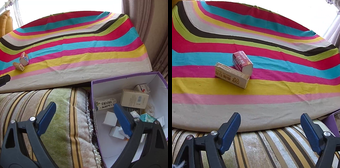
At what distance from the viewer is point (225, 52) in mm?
275

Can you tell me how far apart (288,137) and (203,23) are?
51.8 centimetres

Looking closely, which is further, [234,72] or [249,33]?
[249,33]

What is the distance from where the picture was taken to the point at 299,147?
0.120m

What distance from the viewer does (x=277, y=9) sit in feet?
1.591

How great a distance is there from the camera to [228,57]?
26.4 cm

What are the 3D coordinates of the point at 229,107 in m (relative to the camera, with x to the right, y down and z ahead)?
(-0.052, 0.042, 0.171)

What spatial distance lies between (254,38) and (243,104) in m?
0.340

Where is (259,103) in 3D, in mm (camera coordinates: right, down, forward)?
(6, 40, 193)

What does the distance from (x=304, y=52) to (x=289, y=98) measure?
1.346ft

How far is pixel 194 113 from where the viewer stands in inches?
5.57

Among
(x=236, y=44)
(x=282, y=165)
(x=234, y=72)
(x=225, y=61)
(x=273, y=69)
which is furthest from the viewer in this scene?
(x=236, y=44)

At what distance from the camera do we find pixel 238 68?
217 millimetres

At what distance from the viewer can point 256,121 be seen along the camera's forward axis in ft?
0.548

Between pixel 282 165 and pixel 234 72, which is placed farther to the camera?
pixel 234 72

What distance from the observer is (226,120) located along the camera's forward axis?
15.3 centimetres

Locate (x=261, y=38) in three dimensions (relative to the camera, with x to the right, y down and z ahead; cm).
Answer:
(1.9, -22.9, 43.6)

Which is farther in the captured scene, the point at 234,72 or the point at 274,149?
the point at 234,72

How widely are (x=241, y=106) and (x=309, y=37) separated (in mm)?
690

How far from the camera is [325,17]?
480 mm

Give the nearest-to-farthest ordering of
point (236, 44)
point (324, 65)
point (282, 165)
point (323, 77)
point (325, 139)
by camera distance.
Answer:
point (325, 139) → point (282, 165) → point (236, 44) → point (323, 77) → point (324, 65)

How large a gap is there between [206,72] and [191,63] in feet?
0.212

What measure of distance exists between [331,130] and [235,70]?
0.326 meters
